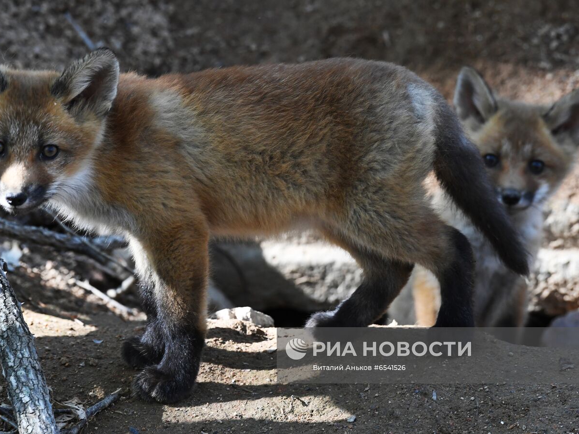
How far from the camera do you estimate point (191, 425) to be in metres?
3.57

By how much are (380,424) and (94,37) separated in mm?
6272

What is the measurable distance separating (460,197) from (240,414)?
7.38ft

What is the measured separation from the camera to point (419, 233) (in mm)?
4200

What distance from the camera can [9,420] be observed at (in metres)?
3.25

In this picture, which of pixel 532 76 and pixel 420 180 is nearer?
pixel 420 180

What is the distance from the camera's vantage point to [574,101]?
6219 mm

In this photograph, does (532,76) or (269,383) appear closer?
(269,383)

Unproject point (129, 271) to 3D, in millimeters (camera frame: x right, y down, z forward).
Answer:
(-1782, 602, 6675)

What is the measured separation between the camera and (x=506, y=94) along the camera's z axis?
8.26m

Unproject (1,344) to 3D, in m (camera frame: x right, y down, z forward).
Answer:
(-1.53, 0.68, 3.19)

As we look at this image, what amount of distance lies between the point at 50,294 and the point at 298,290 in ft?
9.87

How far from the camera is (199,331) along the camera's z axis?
12.7ft

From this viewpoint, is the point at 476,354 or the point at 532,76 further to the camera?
the point at 532,76

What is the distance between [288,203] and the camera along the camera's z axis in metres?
4.27

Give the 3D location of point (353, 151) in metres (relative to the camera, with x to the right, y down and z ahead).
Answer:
(0.44, -0.45, 4.17)

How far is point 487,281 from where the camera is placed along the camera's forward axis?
20.9 ft

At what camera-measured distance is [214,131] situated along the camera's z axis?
417 cm

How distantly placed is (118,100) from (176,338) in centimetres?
164

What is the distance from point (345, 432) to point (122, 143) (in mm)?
2271

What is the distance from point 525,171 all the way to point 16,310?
4852 mm
